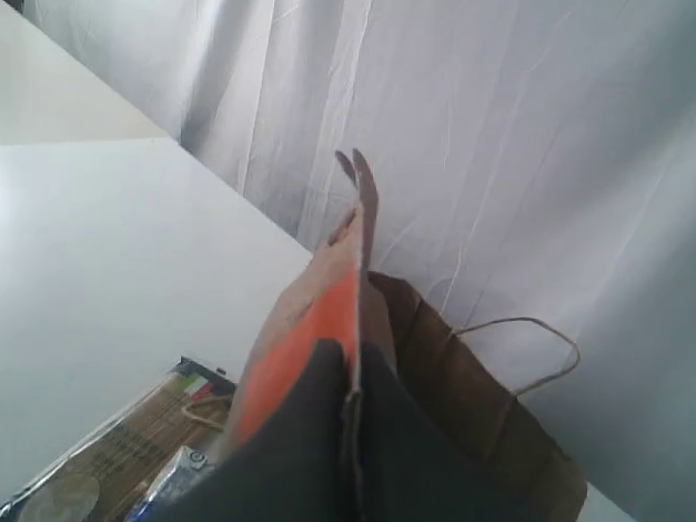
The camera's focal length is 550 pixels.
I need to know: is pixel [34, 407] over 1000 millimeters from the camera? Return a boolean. false
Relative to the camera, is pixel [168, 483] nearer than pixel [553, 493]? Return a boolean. false
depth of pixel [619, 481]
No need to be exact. 775 millimeters
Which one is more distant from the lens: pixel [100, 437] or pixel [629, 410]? pixel [629, 410]
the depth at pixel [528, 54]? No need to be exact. 742 millimeters
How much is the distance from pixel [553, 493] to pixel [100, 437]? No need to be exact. 440 millimeters
